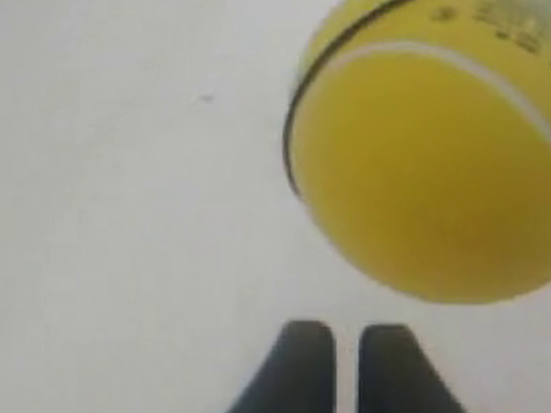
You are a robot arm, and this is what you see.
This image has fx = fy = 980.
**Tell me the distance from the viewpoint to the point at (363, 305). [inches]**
approx. 11.4 in

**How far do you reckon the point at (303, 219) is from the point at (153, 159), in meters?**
approx. 0.055 m

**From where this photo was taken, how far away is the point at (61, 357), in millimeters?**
approx. 273 mm

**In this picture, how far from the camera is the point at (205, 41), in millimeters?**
approx. 372 mm

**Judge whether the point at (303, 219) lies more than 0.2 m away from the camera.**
yep

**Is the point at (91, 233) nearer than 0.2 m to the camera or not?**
nope

